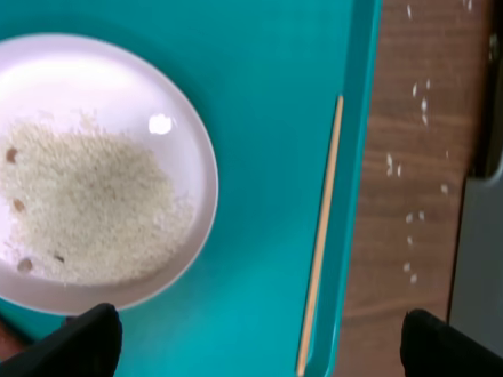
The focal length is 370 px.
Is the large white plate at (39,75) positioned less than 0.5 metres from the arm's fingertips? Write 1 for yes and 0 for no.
1

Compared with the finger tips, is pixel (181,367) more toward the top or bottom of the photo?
bottom

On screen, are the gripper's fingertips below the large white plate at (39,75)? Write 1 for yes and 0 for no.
1

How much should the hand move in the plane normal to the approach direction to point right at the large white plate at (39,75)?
0.141 metres left, then 0.036 metres up

